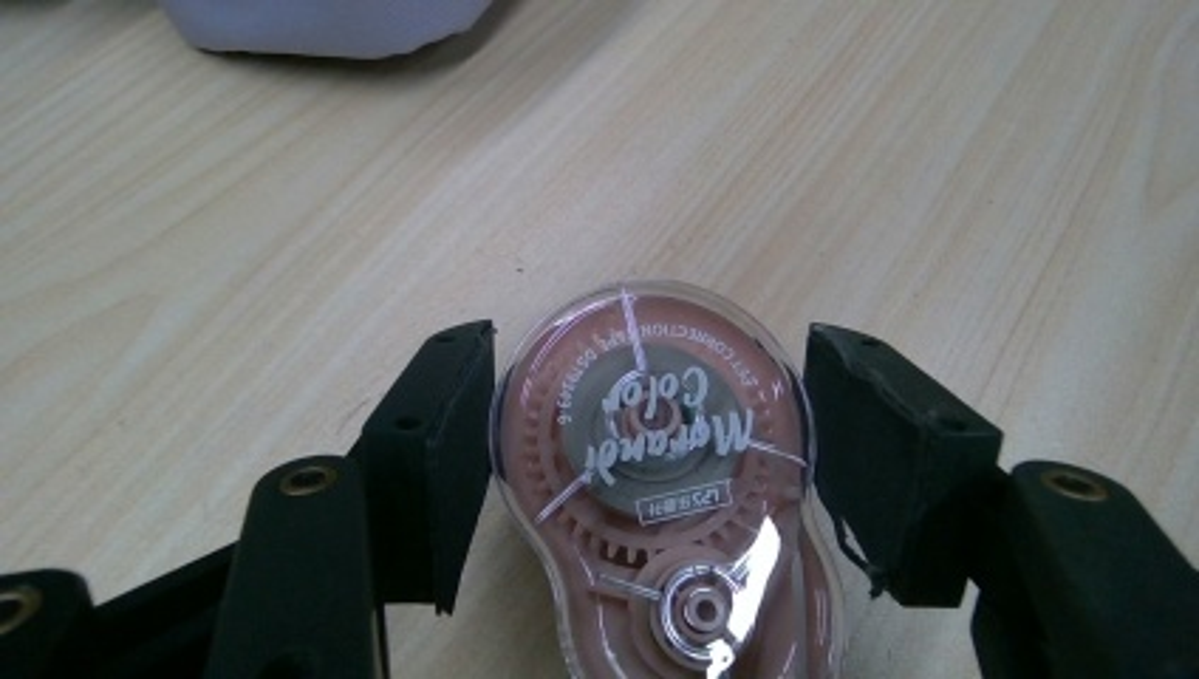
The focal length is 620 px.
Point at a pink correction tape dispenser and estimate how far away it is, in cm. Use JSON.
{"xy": [651, 431], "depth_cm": 8.3}
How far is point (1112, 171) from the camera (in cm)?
15.7
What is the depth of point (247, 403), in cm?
13.0
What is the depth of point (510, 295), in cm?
14.1
